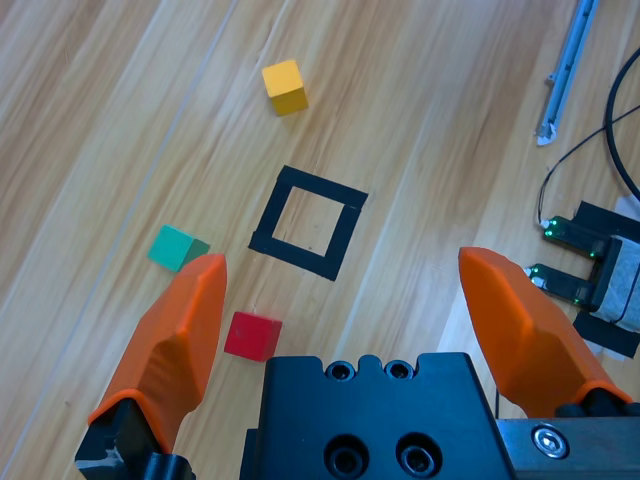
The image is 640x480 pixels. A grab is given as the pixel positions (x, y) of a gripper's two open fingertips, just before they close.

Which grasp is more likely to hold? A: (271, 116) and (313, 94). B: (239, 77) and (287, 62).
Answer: A

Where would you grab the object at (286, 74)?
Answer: [[263, 102], [312, 85]]

